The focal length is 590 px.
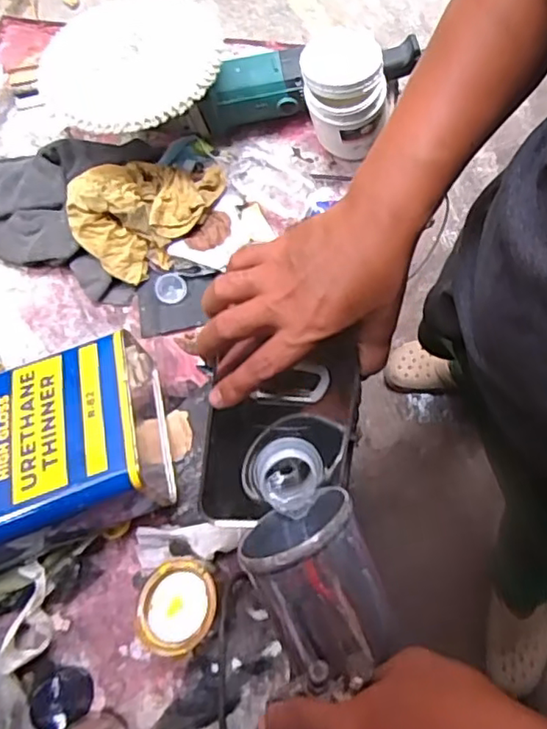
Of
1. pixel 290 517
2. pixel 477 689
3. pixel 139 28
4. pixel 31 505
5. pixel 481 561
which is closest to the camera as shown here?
pixel 477 689

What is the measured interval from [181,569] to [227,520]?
175mm

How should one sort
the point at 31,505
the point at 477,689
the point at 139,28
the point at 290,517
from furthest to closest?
the point at 139,28, the point at 31,505, the point at 290,517, the point at 477,689

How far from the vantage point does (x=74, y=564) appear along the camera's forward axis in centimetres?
70.1

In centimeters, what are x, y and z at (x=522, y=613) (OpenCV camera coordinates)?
(47.2, 44.0, 117.0)

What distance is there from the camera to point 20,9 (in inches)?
72.48

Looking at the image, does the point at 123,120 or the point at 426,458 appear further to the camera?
the point at 426,458

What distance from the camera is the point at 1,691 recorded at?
698 mm

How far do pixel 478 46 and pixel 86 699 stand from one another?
0.68m

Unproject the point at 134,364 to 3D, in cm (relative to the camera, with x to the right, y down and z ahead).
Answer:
(-13.7, -1.2, 67.0)

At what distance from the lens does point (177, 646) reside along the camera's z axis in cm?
62.7

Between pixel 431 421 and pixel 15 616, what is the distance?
0.90 metres

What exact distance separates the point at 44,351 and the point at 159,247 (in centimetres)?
17.6

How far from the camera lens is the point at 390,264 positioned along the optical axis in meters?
0.38

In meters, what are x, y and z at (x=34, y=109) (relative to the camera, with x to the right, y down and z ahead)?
(-0.338, -0.374, 0.859)

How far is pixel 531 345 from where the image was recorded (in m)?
0.33

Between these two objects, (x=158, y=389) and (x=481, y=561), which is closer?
(x=158, y=389)

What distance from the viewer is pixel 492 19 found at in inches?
12.71

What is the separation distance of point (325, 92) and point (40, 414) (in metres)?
0.44

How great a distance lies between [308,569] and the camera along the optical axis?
0.41m

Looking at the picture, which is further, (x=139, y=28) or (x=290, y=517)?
(x=139, y=28)

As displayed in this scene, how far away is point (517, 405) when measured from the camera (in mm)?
369

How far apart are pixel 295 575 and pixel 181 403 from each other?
1.169 ft
